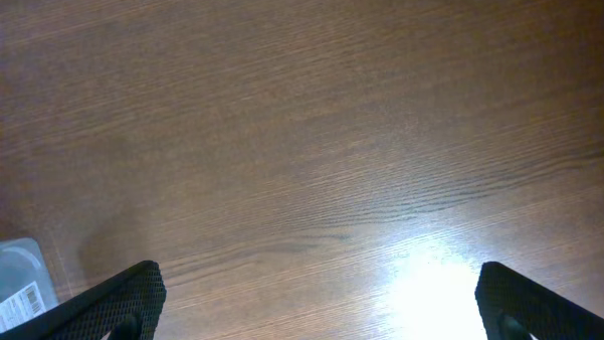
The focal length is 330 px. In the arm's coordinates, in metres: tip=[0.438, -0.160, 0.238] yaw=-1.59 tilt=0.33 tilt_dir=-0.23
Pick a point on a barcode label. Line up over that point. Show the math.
Barcode label: at (23, 306)
Spot straight below the gripper: (302, 167)
Gap right in the image ~ -0.258 m
Gap up in the image ~ -0.122 m
Image right, in the arm's axes = (cos(yaw), sin(yaw)) = (cos(-1.59), sin(-1.59)) = (-0.019, -1.000)
Image up, in the arm's axes = (-sin(yaw), cos(yaw)) = (1.000, -0.019)
Move = gap right * image right + gap up * image up = -0.258 * (-0.019, -1.000) + (-0.122) * (1.000, -0.019) = (-0.117, 0.260) m
Goal = tip + move = (0.438, -0.160) + (-0.117, 0.260) = (0.321, 0.100) m
Length of the move = sqrt((-0.117)**2 + 0.260**2) = 0.285 m
Lined up before the move (within 0.02 m)? 0.285 >= 0.02, so no
